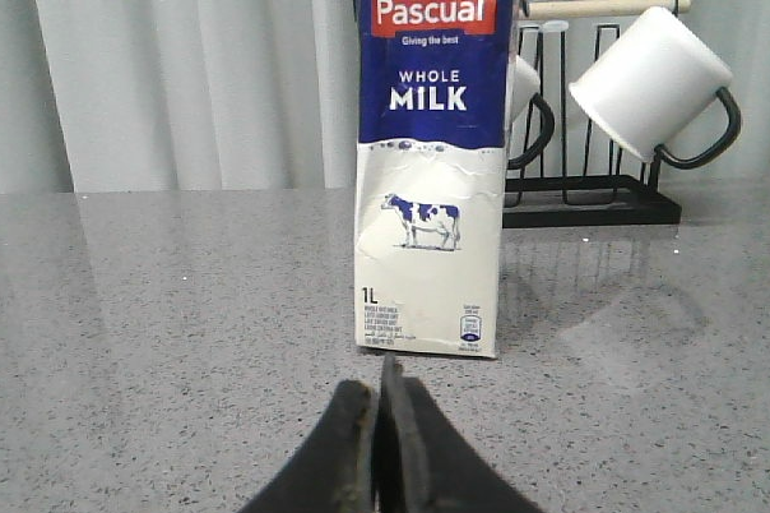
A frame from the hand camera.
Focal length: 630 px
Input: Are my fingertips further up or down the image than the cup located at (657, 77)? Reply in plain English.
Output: In the image, the fingertips appear further down.
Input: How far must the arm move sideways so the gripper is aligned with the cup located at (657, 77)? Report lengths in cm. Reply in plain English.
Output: To line the gripper up with the cup located at (657, 77), it needs to move 21.2 cm right.
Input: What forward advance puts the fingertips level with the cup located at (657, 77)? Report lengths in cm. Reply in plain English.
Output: Counting only the direction the gripper points, the cup located at (657, 77) is ahead of the jaw tips by 38.7 cm.
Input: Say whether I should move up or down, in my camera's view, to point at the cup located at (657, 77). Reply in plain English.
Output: To face the cup located at (657, 77) head-on, the arm should shift in its camera frame up.
